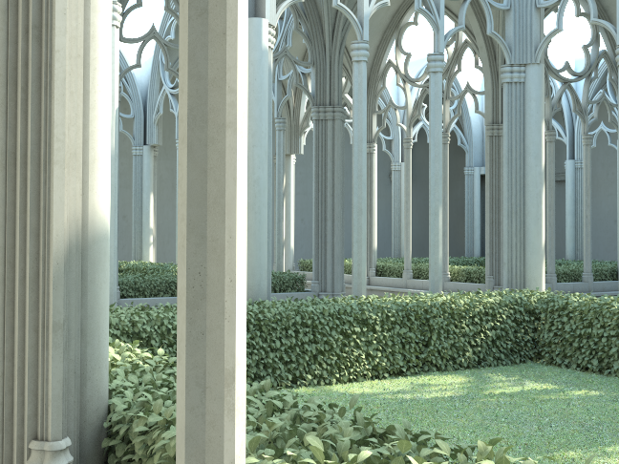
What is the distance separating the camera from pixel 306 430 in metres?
3.32

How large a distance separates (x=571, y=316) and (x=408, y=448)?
812 cm

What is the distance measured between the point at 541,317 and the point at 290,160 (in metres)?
15.3

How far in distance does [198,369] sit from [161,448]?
1240mm

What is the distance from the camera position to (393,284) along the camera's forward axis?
2147 centimetres

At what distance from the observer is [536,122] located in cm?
1202

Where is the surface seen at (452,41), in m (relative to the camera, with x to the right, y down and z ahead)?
(3.32, -4.46, 20.01)

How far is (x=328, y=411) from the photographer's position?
365 cm

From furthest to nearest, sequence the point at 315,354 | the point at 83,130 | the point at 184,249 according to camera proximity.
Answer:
1. the point at 315,354
2. the point at 83,130
3. the point at 184,249

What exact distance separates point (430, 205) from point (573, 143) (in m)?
17.8

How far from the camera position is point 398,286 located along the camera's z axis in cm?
2130

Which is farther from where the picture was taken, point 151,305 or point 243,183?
point 151,305

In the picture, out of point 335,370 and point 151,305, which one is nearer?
point 335,370

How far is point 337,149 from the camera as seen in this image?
52.0ft

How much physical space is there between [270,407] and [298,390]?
5.19 metres

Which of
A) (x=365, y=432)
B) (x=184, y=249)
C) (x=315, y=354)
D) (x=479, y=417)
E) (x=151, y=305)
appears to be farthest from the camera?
(x=151, y=305)

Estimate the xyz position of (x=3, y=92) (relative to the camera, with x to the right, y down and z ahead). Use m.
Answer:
(-1.28, -0.58, 3.45)

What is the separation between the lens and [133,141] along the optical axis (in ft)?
74.8

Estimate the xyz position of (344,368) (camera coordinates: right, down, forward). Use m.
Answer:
(0.36, 1.44, 9.03)

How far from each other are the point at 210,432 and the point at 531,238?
1036 cm

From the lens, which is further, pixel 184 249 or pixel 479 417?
pixel 479 417

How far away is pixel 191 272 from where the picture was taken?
2.25 metres

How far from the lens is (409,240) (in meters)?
21.1
